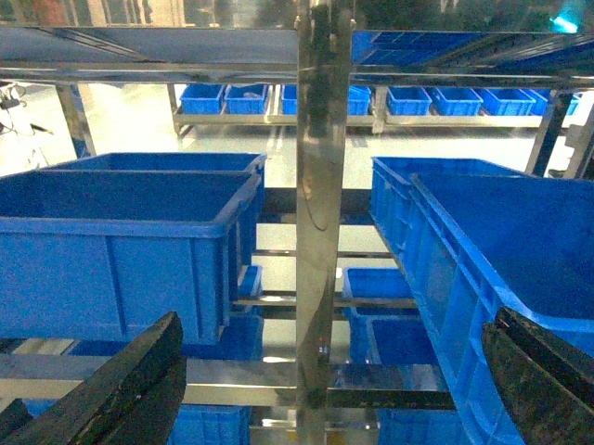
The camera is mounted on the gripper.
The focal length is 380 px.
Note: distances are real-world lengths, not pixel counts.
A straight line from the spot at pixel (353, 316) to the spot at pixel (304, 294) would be 70.6 cm long.
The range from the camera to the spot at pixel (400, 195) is 69.6 cm.
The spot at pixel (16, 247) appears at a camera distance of 44.6 cm.
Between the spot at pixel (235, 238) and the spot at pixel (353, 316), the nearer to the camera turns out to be the spot at pixel (235, 238).
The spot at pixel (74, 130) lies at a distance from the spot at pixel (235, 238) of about 79.3 cm.
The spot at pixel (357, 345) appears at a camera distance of 103.3 cm.
